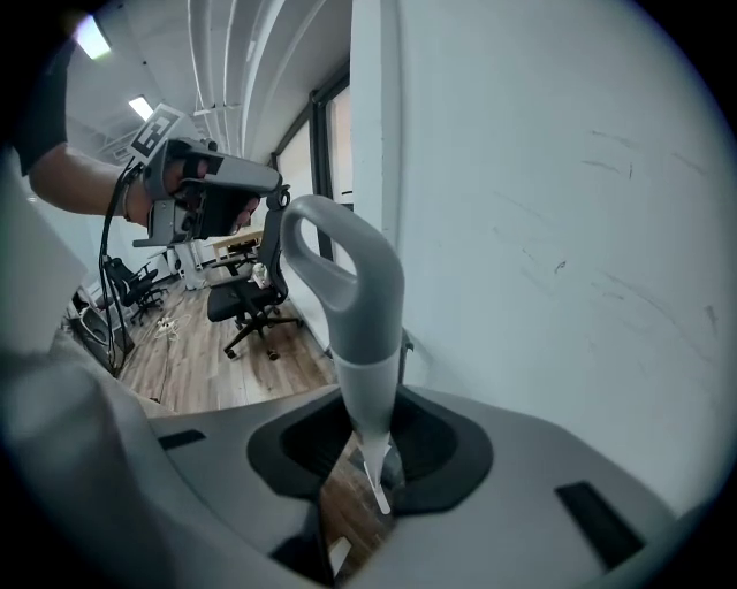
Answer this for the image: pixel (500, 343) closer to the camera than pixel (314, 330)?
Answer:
Yes
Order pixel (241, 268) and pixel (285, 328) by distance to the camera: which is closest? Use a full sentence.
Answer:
Of pixel (241, 268) and pixel (285, 328), nearest the camera position is pixel (285, 328).
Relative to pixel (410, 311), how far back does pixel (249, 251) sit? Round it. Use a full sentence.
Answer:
Subtracting the depth of pixel (410, 311) from that of pixel (249, 251) gives 2.5 m.
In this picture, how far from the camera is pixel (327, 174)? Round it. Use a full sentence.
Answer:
The z-distance from the camera to pixel (327, 174) is 1.0 m.
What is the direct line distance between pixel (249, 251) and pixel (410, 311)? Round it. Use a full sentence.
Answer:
The segment joining pixel (249, 251) and pixel (410, 311) has a length of 3.6 m.
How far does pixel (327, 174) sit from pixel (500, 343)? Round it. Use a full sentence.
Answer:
Pixel (500, 343) and pixel (327, 174) are 1.3 m apart.
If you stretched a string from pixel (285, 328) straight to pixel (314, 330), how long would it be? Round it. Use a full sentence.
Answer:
Going straight from pixel (285, 328) to pixel (314, 330) covers 0.3 m.
